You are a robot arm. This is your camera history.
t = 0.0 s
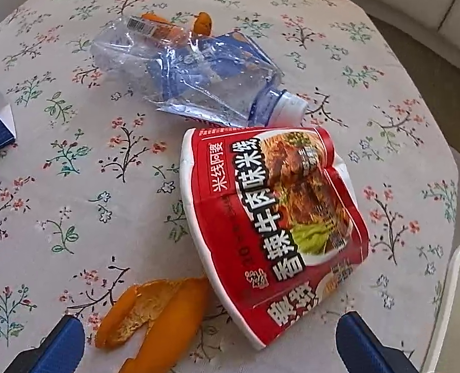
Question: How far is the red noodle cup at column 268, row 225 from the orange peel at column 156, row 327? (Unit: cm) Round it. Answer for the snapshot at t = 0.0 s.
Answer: About 8 centimetres.

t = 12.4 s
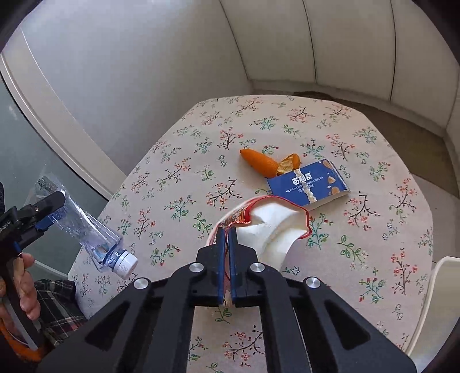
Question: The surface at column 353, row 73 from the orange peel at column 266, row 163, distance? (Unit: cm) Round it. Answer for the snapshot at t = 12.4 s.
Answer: About 76 centimetres.

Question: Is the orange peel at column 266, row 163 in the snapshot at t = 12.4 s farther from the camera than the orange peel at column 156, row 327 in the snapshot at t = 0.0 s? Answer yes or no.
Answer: Yes.

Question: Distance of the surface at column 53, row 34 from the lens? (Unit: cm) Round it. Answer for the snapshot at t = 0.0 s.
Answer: About 30 centimetres.

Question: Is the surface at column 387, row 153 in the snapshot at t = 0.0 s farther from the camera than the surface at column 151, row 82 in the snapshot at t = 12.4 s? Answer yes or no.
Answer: No.

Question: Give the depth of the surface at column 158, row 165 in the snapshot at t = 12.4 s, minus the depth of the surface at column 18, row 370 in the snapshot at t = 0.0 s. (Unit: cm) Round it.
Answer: 30 centimetres.

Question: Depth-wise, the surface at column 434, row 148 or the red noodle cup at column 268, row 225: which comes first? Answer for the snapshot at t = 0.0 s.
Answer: The red noodle cup at column 268, row 225.

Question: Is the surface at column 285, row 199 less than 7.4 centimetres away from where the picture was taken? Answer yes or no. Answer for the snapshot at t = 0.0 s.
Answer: No.

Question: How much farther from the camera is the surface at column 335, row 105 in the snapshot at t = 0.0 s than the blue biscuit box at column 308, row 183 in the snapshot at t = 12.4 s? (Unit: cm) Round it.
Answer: 5 centimetres.

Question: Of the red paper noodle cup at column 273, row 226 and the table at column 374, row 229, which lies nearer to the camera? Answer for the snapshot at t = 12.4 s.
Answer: The red paper noodle cup.

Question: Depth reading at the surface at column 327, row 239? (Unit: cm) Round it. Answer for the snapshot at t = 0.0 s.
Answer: About 15 centimetres.

